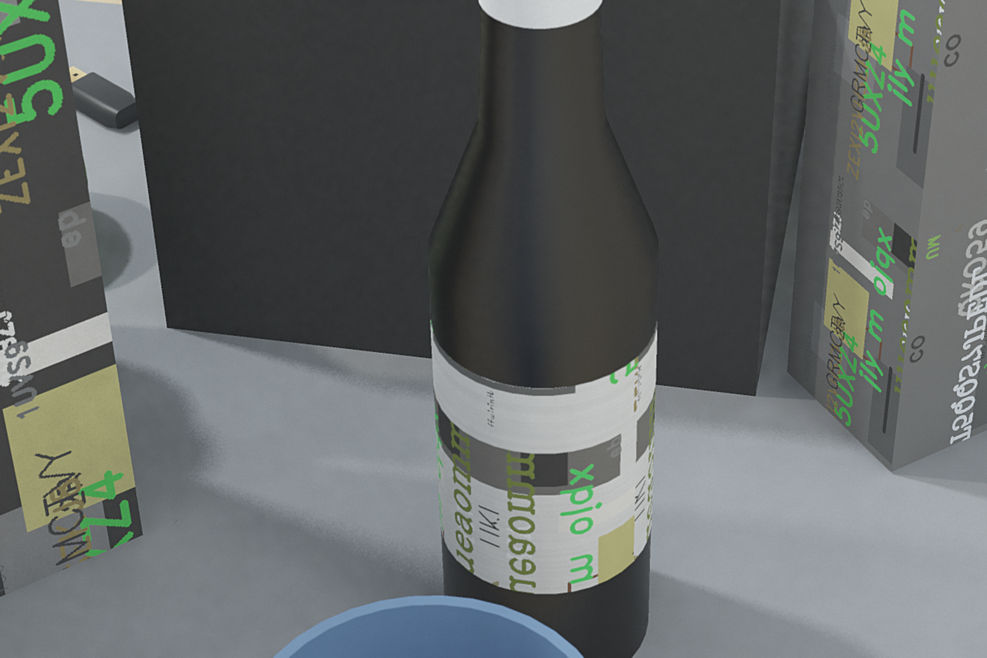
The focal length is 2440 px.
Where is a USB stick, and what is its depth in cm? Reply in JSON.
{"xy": [102, 99], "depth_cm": 91.4}
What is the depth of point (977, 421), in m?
0.771
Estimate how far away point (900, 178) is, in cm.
70.1
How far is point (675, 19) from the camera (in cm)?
70.8
